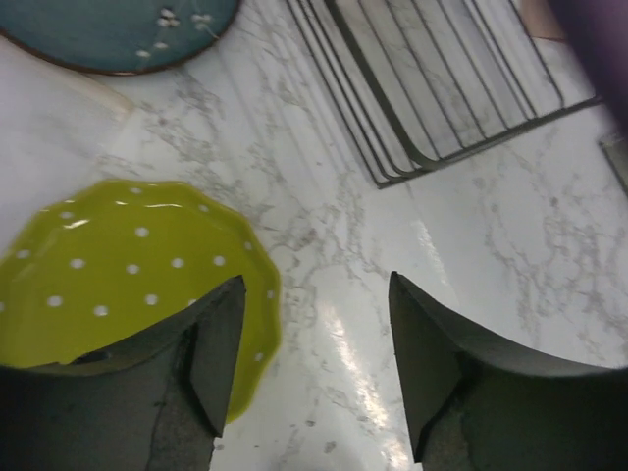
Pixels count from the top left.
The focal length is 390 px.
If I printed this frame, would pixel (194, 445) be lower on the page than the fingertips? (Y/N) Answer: Y
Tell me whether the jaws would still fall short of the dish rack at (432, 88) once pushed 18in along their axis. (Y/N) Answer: N
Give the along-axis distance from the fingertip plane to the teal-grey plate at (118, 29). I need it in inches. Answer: 9.7in
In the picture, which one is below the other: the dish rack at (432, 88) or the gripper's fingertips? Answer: the gripper's fingertips
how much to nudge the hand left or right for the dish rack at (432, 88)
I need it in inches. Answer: 4.7in to the right
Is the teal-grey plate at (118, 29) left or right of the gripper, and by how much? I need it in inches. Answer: 6.4in to the left
